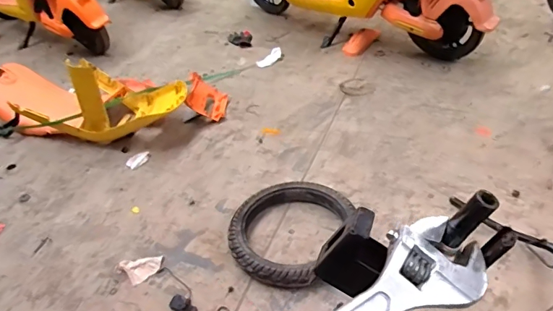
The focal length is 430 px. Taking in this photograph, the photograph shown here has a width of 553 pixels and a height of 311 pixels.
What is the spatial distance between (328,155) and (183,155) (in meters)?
0.524

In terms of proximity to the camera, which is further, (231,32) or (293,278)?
(231,32)

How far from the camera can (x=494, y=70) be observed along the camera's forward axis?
1868mm

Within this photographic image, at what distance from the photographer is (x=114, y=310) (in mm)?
1090

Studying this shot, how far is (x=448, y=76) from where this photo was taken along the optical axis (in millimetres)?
1878

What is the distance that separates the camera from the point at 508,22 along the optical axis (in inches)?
87.72

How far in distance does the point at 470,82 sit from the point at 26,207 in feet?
5.668

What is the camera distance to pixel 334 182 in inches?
55.35

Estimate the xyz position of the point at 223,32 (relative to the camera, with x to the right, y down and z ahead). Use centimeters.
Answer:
(-29.2, -68.1, 240.5)

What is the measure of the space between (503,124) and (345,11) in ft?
2.996

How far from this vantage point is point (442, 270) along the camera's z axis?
0.405m

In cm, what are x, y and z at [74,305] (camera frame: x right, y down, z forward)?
(-51.4, 38.2, 110.9)

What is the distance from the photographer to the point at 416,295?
387 millimetres

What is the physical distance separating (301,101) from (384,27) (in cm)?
75.1

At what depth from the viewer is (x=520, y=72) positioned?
183.9 centimetres

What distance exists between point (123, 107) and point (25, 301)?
82.8 cm

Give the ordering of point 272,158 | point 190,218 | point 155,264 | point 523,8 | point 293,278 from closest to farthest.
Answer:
point 293,278
point 155,264
point 190,218
point 272,158
point 523,8

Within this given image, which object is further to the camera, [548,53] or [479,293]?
[548,53]

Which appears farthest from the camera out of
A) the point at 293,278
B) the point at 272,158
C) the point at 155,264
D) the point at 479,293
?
the point at 272,158

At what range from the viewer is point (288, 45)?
2.250 m

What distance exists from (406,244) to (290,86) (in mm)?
1606

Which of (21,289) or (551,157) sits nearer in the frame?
(21,289)

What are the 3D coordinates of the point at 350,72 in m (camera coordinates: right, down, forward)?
(0.343, -0.385, 2.004)
